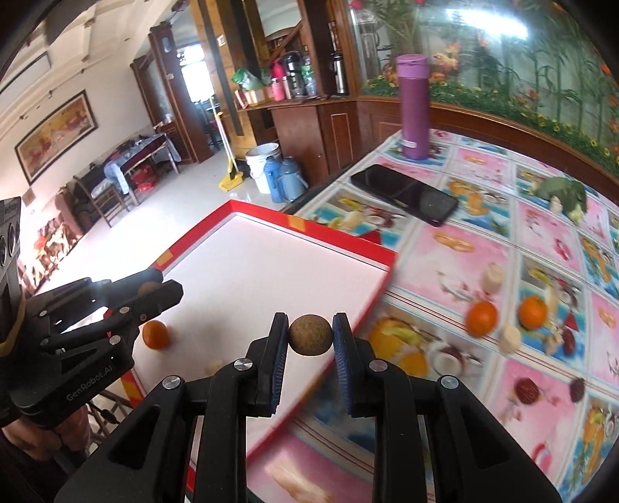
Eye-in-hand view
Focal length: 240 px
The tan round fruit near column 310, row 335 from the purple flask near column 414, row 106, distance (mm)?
Roughly 450 mm.
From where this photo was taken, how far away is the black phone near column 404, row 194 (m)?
Roughly 0.322 m.
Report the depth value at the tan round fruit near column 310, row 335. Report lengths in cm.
Roughly 11.0 cm.
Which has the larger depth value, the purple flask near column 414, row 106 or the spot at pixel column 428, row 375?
The purple flask near column 414, row 106.
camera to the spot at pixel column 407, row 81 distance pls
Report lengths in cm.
Roughly 31.8 cm.
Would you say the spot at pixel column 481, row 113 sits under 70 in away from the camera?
Yes.
